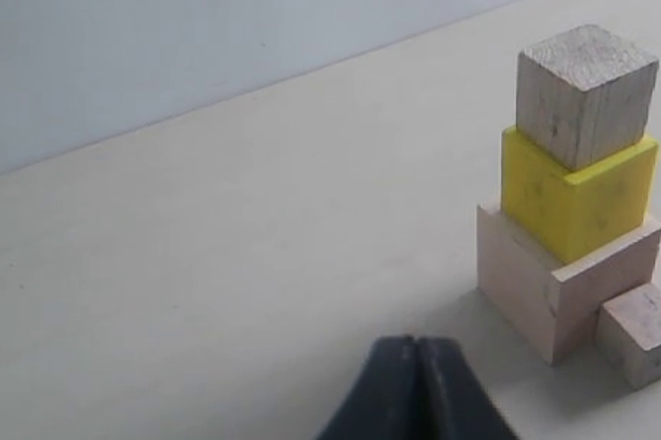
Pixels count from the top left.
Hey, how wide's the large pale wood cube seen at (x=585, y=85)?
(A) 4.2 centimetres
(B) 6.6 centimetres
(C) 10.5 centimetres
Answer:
(B)
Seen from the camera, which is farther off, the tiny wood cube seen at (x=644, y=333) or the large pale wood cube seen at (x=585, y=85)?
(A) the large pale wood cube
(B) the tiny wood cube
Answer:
(B)
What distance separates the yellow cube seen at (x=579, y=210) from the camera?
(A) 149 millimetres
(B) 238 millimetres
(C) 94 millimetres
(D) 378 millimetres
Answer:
(D)
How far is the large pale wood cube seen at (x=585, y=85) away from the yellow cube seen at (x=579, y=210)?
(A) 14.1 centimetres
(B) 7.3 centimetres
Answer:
(B)
